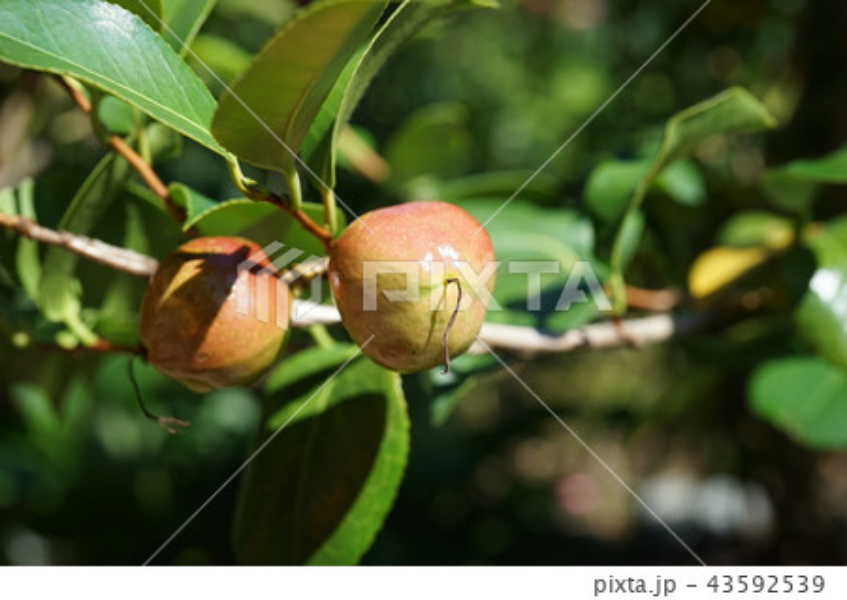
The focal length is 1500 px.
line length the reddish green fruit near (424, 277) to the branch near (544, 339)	8 centimeters
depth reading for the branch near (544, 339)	35 centimeters
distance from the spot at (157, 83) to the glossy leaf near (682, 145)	14 centimeters
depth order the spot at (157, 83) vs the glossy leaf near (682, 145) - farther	The glossy leaf near (682, 145)
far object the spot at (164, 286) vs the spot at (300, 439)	The spot at (300, 439)
